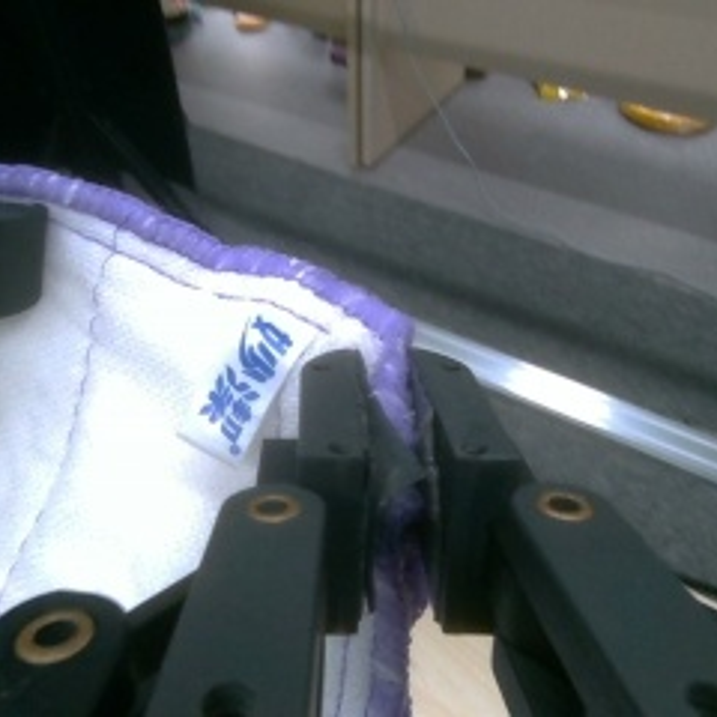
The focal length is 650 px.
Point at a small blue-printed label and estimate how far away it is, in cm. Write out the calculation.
Position in the image: (219, 425)
Opposite edges: (206, 450), (285, 313)
Span in pixels = √((285 − 206)² + (450 − 313)²) = 158 px
True span ≈ 2.7 cm
Depth = focal length × true span / span in pixels = 650 × 2.7 / 158 = 11.1 cm
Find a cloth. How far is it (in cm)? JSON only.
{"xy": [94, 452], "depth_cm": 12.4}
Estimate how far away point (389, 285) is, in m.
1.44
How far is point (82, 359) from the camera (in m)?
0.13
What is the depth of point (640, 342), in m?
1.29
